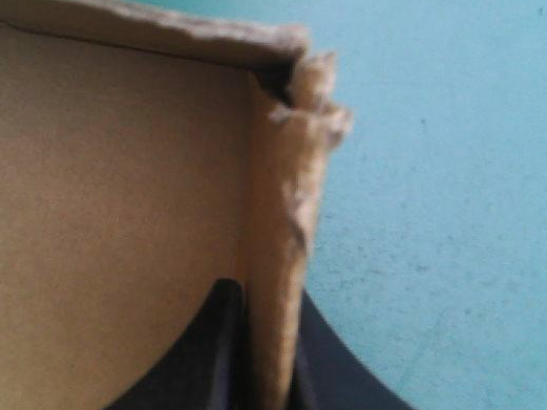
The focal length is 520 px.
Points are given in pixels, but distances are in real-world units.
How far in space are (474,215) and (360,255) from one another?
5.3cm

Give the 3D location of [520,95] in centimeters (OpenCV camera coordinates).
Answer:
(11.2, -5.0, 24.2)

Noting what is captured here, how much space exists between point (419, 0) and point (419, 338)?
155mm

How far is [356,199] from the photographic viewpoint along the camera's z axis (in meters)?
0.230

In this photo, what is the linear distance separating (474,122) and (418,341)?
10.0 cm

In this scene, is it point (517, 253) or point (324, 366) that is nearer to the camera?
point (324, 366)

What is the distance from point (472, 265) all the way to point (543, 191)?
47mm

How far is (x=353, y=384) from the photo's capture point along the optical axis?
0.080m

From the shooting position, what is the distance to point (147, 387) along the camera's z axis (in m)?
0.077

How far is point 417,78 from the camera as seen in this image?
0.241 meters

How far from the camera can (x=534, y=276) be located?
22.8 cm

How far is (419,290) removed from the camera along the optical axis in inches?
8.85

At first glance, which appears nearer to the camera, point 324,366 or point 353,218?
point 324,366

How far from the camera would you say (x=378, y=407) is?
7.4 cm

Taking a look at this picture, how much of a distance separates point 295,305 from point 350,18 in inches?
7.15

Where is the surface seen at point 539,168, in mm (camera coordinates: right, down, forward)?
(117, -17, 236)

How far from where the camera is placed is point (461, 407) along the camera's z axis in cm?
21.8

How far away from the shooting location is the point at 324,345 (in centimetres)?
9.2

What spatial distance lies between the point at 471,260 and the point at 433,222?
0.022m

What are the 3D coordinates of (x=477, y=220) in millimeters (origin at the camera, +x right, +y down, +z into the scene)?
(88, 7, 231)
